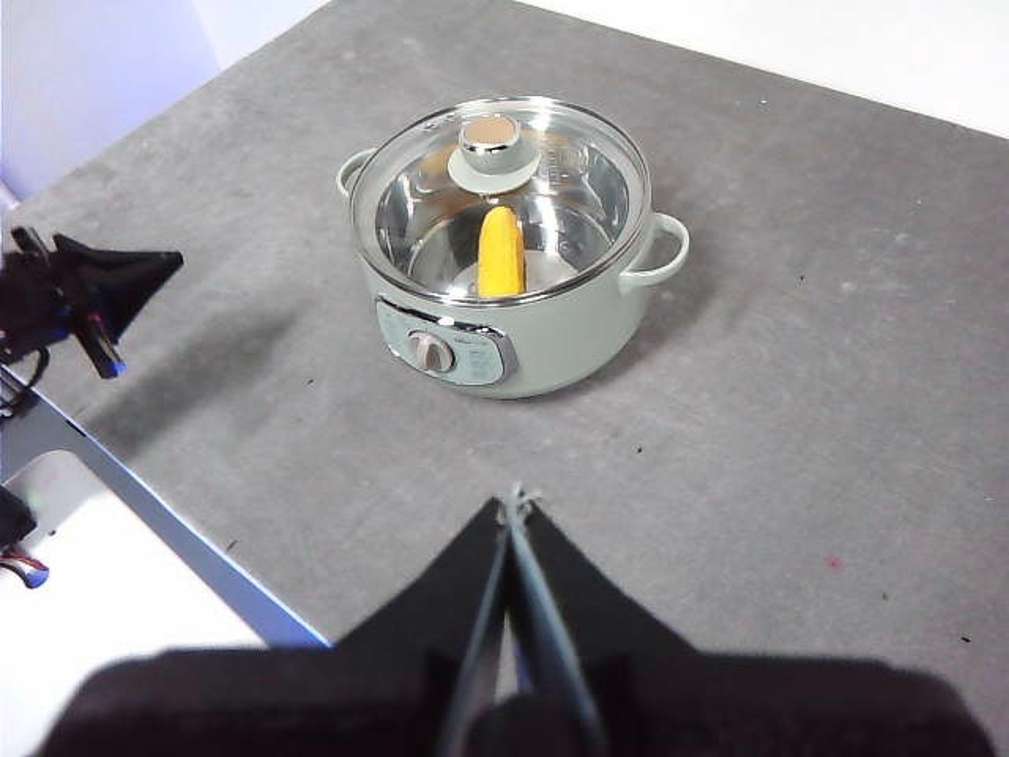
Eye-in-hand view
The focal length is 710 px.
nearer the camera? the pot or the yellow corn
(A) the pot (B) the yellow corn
A
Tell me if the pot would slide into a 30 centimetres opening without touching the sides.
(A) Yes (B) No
A
